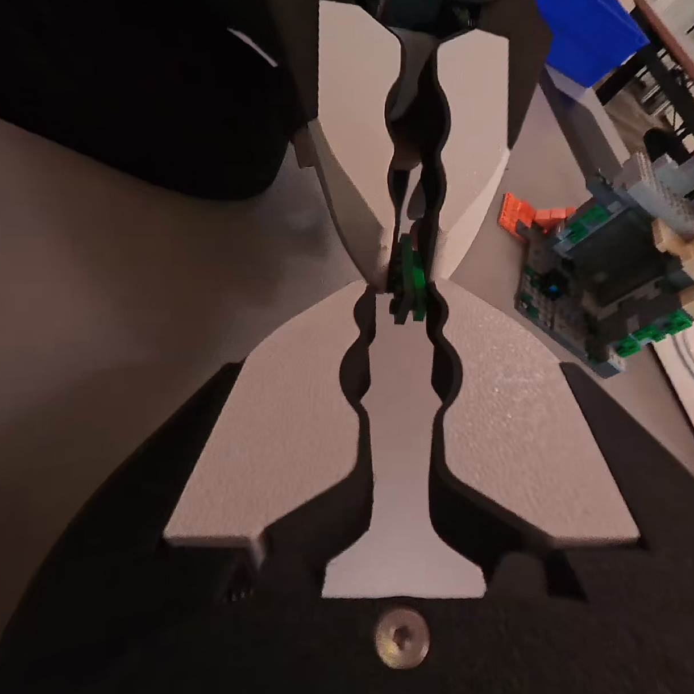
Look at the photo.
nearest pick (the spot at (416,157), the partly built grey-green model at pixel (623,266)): the spot at (416,157)
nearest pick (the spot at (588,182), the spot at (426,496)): the spot at (426,496)
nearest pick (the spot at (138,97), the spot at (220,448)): the spot at (220,448)
